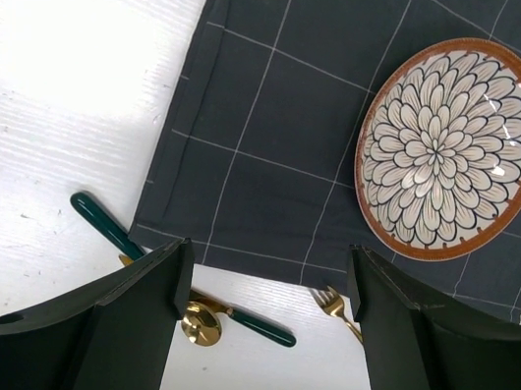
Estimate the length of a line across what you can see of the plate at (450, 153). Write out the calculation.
True size ≈ 20.5 cm
Edge pixels: (398, 253), (502, 46)
Size in the image = √((502 − 398)² + (253 − 46)²) = 232 px
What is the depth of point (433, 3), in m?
0.332
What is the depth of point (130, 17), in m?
0.287
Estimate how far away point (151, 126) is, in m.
0.313
